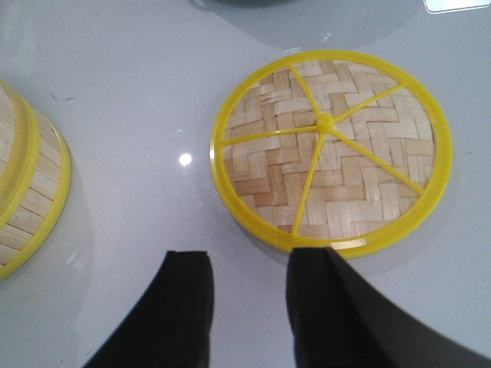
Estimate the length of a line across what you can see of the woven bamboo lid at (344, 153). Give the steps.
Real span ≈ 21.6 cm
Opposite edges: (211, 143), (450, 161)
Apparent span = sqrt((450 - 211)^2 + (161 - 143)^2) = 240 px
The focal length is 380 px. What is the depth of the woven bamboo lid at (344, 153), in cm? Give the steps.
Depth = focal length * real span / apparent span = 380 * 21.6 / 240 = 34.2 cm
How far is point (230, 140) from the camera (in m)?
0.367
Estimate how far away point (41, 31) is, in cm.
50.9
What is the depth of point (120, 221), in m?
0.372
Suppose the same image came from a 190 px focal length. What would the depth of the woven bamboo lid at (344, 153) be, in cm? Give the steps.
Depth = focal length * real span / apparent span = 190 * 21.6 / 240 = 17.1 cm
